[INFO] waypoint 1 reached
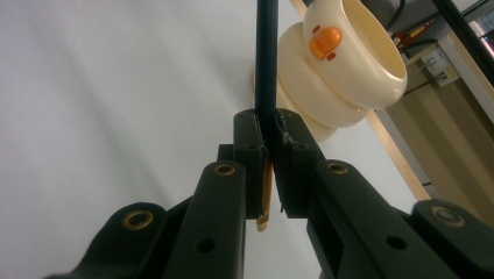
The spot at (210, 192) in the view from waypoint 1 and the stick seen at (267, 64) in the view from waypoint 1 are 6.4 cm apart.
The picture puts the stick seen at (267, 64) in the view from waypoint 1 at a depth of 10.7 cm.
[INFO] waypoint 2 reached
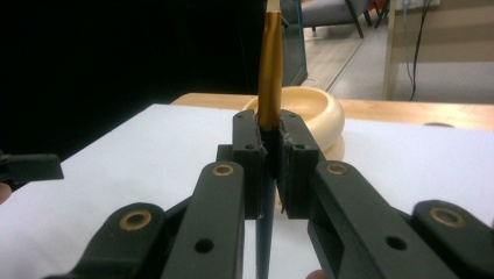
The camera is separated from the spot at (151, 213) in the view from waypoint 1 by 6.1 cm.
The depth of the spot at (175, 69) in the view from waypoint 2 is 147.1 cm.
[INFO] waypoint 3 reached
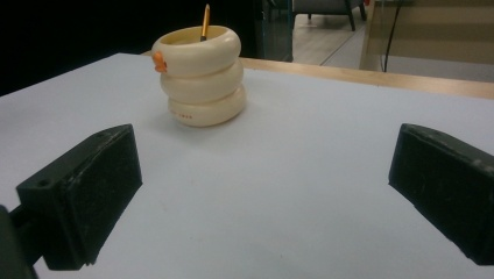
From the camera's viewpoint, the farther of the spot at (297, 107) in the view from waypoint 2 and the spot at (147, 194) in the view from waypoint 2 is the spot at (147, 194) in the view from waypoint 2.
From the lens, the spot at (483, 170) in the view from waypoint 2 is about 24.7 cm away.
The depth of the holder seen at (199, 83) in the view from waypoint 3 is 27.4 cm.
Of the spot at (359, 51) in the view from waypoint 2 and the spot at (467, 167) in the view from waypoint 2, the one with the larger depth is the spot at (359, 51) in the view from waypoint 2.
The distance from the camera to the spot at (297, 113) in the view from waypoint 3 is 31.6 cm.
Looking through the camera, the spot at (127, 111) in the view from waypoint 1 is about 15.9 cm away.
